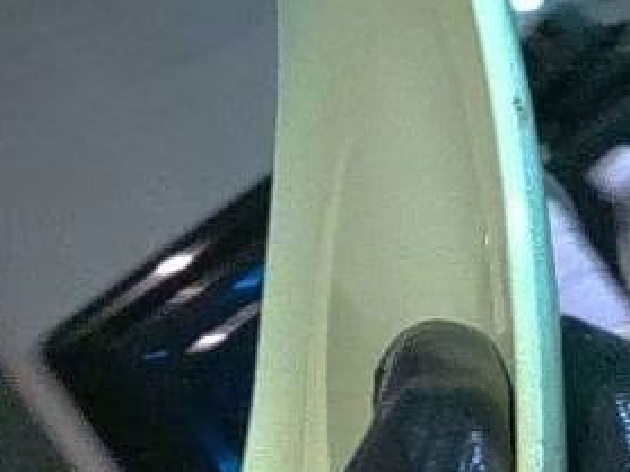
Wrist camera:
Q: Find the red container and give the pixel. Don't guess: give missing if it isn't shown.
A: missing
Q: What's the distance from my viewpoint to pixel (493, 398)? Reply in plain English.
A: Its depth is about 2.8 inches.
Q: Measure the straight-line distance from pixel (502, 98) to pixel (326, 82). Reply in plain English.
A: That's roughly 5.0 inches.
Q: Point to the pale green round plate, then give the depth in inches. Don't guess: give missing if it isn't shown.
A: (391, 258), 6.9 inches
